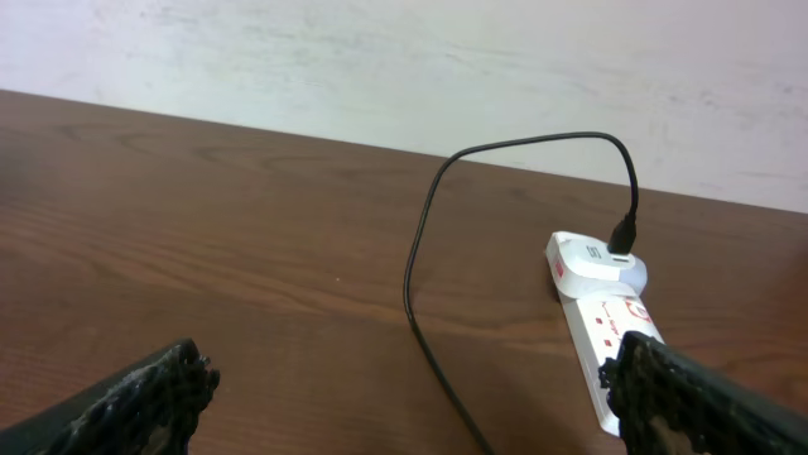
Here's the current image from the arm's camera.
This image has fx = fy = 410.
How far laterally do the gripper fingers have to travel to be aligned with the white adaptor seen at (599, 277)? Reply in plain English. Something like 16.2 cm right.
Need depth of the white adaptor from the camera. Reply in plain English. Depth: 33.5 cm.
